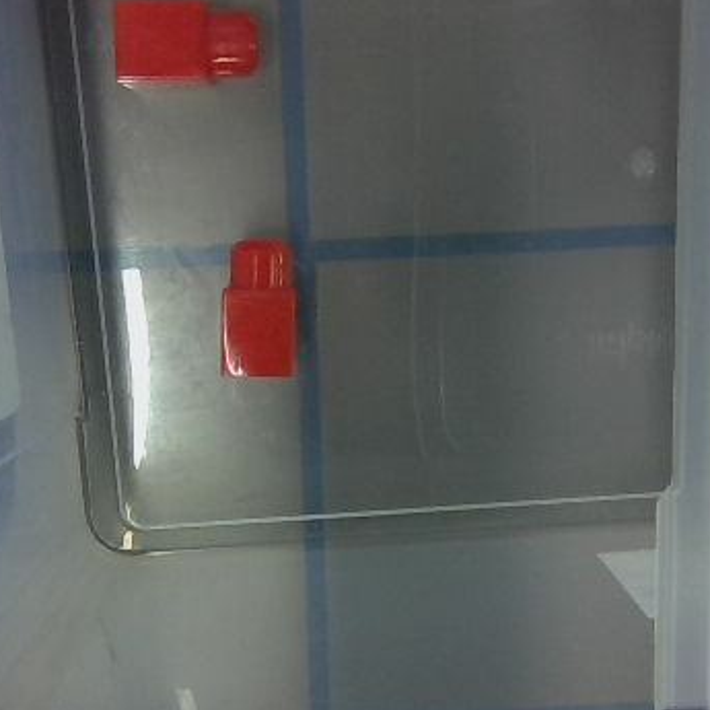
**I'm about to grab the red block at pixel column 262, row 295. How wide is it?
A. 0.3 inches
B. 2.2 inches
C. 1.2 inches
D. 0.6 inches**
C. 1.2 inches

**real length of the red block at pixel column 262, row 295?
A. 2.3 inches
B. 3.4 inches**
A. 2.3 inches

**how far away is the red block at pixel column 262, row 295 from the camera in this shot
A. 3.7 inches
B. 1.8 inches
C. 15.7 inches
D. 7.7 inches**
C. 15.7 inches

